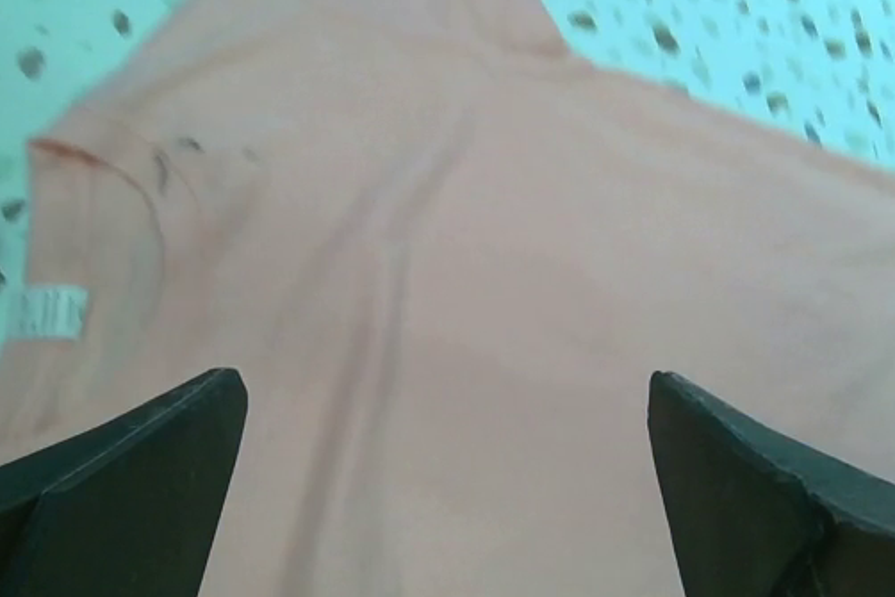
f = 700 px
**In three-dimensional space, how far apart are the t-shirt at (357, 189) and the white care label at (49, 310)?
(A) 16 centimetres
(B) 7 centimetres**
A

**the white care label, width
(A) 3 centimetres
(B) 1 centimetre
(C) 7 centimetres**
A

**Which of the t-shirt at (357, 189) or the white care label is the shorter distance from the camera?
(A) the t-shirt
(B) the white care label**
B

